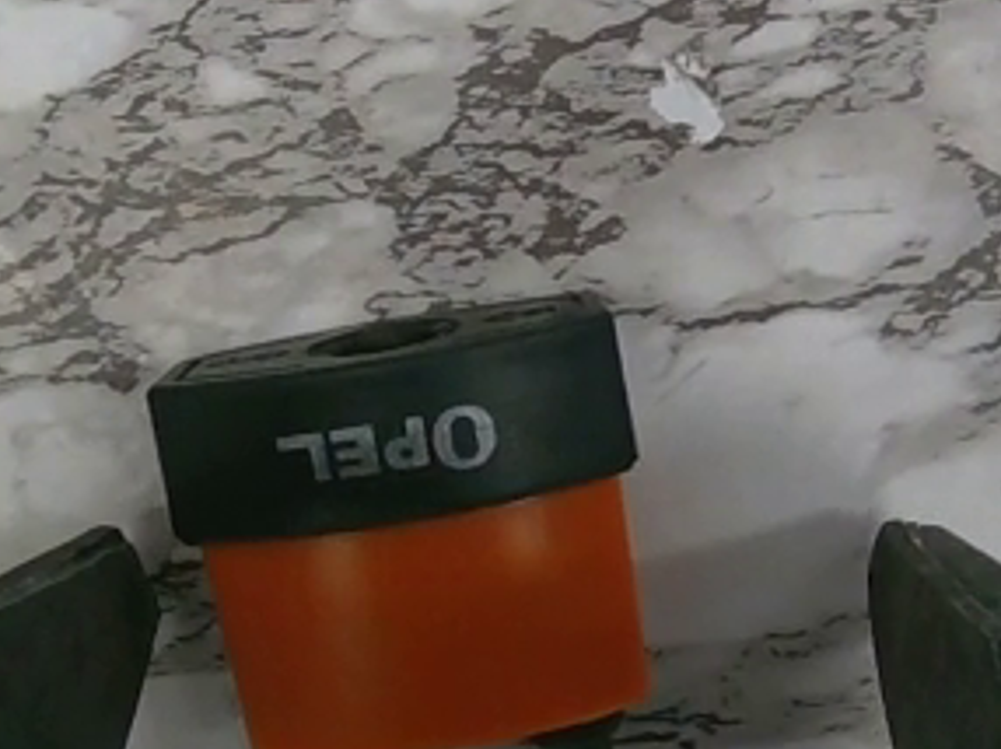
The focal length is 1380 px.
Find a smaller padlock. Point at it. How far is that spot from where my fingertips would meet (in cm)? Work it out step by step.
Where the fingertips would meet: pixel (506, 557), depth ≈ 14.9 cm
Smaller padlock: pixel (393, 488), depth ≈ 12.9 cm
Forward = object depth − fingertip depth = 12.9 − 14.9 = -2.0 cm
Right of the fingertips ≈ -1.0 cm
Down from the fingertips ≈ -0.9 cm
Total distance = √(forward² + right² + down²) = √((-2.0)² + (-1.0)² + (-0.9)²) = 2.4 cm
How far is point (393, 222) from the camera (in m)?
0.150
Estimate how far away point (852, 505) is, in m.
0.156
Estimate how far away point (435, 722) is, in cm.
13.5
